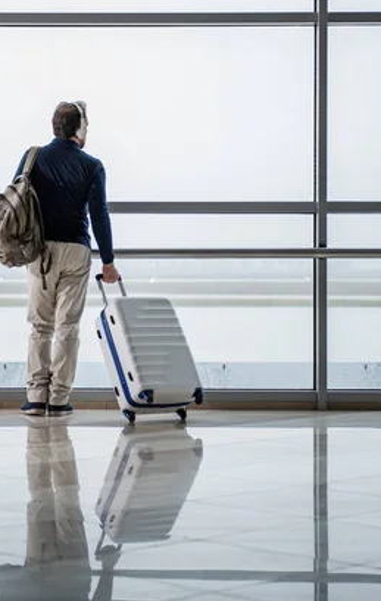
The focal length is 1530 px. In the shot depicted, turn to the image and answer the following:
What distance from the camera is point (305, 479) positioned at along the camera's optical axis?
5.40 meters

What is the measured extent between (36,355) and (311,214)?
74.9 inches

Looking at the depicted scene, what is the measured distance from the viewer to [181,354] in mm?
8081

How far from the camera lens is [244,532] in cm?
416

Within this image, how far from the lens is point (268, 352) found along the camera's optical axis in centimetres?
912

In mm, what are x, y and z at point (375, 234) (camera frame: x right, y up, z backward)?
(1089, 385, -9007)

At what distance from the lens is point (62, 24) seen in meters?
9.01

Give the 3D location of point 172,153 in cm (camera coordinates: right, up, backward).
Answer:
(-11, 90, -943)

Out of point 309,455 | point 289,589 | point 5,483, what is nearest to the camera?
point 289,589

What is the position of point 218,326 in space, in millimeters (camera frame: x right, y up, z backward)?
(171, -158, -9366)

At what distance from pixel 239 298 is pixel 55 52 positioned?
1866 mm

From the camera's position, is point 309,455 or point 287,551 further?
point 309,455

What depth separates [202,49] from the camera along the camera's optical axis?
365 inches

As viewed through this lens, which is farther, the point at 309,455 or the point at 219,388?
the point at 219,388

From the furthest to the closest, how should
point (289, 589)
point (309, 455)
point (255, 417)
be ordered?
point (255, 417)
point (309, 455)
point (289, 589)

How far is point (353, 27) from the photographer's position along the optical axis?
9035mm

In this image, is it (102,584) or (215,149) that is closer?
(102,584)

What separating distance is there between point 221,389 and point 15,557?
16.7 ft

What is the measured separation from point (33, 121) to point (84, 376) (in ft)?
5.36

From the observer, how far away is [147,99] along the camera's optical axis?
9.46 metres

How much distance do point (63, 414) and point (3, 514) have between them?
3.78 m

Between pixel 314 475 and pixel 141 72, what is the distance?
4354 millimetres

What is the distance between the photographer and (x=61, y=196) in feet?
26.7
